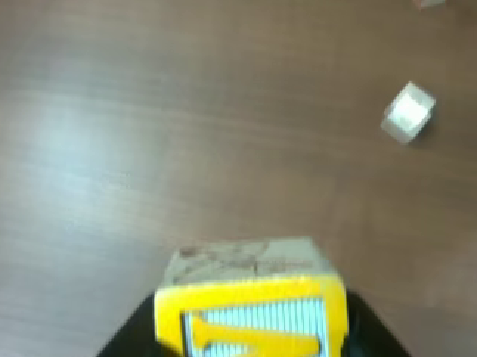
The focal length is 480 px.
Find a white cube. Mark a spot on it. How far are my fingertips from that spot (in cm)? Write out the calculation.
Where the fingertips would meet: pixel (251, 318), depth ≈ 9.5 cm
White cube: pixel (408, 112), depth ≈ 42.8 cm
Forward = object depth - fingertip depth = 42.8 - 9.5 = 33.3 cm
Right of the fingertips ≈ 13.7 cm
Down from the fingertips ≈ -6.6 cm
Distance = √(forward² + right² + down²) = √(33.3² + 13.7² + (-6.6)²) = 36.6 cm
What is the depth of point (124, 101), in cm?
46.1
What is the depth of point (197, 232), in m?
0.436
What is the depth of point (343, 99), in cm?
46.1
